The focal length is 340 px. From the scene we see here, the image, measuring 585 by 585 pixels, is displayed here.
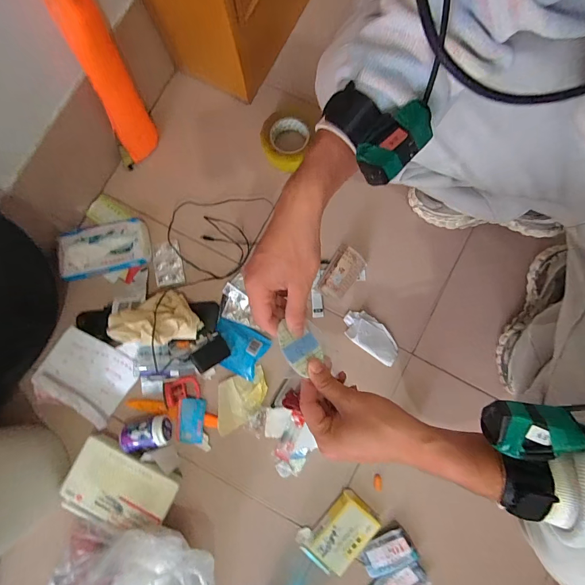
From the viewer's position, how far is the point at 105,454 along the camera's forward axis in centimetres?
62.6

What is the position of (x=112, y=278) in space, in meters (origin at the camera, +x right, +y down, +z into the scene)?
(-0.374, -0.029, 0.707)

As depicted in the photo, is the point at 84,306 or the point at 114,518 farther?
the point at 84,306

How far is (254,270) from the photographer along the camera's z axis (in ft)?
1.053

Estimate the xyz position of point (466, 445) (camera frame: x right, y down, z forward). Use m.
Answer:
(0.154, 0.135, 0.300)

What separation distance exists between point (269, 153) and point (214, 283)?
291mm

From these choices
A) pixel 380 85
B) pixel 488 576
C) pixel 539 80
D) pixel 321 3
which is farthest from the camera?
pixel 321 3

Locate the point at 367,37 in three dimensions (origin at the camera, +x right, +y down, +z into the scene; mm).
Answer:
(65, -220, 293)

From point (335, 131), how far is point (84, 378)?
2.076 feet

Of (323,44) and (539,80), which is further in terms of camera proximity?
(323,44)

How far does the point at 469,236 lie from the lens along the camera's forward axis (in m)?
0.699

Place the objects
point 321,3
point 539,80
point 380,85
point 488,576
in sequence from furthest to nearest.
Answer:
point 321,3 > point 488,576 > point 539,80 > point 380,85

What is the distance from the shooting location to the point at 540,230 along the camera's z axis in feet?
2.080

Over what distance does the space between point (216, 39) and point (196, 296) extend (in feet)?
1.556

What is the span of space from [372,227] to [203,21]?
0.476 meters

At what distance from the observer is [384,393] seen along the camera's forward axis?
68.7 centimetres

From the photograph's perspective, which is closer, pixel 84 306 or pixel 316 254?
pixel 316 254

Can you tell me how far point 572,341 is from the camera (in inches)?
15.45

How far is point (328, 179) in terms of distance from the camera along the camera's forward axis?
0.310 m

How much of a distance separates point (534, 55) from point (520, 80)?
0.020m

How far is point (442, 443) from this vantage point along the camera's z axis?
0.296 m

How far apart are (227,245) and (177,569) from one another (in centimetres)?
56.4

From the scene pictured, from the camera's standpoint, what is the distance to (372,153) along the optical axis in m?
0.287
